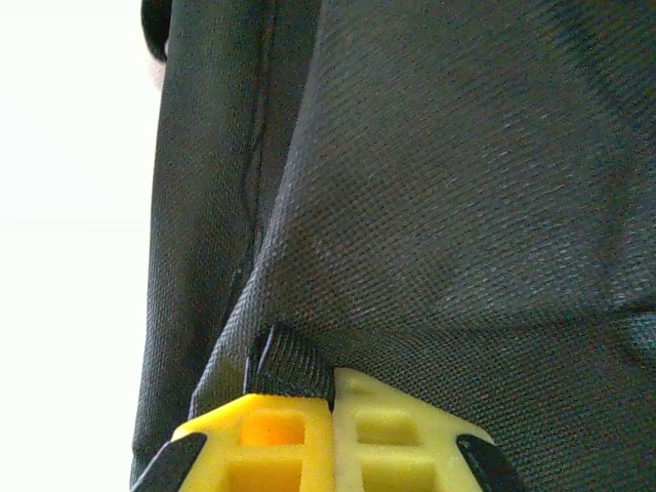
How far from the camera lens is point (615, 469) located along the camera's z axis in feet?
0.281

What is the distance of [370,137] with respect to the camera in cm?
6.3

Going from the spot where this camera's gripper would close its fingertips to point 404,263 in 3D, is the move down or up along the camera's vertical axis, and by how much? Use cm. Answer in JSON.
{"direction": "up", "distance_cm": 3.1}

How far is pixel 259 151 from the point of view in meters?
0.105

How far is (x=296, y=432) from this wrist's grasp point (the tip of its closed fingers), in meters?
0.025

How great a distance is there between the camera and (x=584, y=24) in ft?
0.208

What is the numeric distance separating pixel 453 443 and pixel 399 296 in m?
0.024

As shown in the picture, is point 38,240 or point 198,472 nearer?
point 198,472

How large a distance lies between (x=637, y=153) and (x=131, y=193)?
0.162 metres

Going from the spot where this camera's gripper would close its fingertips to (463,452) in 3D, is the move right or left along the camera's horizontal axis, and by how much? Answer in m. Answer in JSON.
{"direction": "right", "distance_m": 0.019}

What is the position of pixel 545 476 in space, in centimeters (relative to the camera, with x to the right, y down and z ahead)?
(4.8, 5.0, 8.6)

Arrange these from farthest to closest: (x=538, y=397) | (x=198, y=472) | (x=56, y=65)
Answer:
1. (x=56, y=65)
2. (x=538, y=397)
3. (x=198, y=472)

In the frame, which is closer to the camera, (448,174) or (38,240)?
(448,174)

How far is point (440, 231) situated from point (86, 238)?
15.4 cm

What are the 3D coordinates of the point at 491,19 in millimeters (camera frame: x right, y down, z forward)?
(26, -35, 62)

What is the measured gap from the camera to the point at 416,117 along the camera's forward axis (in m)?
0.064

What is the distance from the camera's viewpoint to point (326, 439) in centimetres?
6.2

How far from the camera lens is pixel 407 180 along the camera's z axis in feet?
0.215

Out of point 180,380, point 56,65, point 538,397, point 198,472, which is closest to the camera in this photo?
point 198,472

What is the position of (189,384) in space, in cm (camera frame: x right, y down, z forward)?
(-3.9, 4.0, 11.5)

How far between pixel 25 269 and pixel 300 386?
0.157m

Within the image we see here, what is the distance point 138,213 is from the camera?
16.2cm

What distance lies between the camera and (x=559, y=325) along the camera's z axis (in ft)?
0.272

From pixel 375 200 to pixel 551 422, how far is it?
0.210 ft

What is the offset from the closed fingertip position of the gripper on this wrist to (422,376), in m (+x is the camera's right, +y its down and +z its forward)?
(0.019, -0.006, -0.009)

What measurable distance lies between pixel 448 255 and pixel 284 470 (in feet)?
0.140

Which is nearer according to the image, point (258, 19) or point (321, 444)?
point (321, 444)
